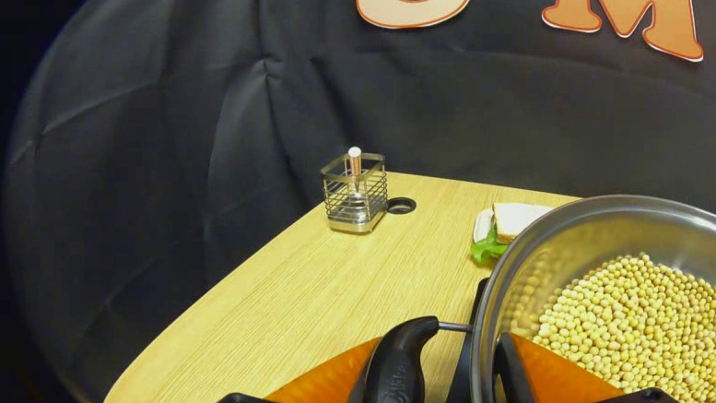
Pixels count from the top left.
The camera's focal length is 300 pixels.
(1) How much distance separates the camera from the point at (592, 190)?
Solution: 45.1 cm
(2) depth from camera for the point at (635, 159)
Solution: 36.0 cm
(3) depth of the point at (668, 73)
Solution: 23.8 cm
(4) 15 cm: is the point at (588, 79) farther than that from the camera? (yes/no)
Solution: yes
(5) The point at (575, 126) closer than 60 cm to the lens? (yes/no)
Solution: yes
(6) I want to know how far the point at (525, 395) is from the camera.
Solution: 6.5 cm
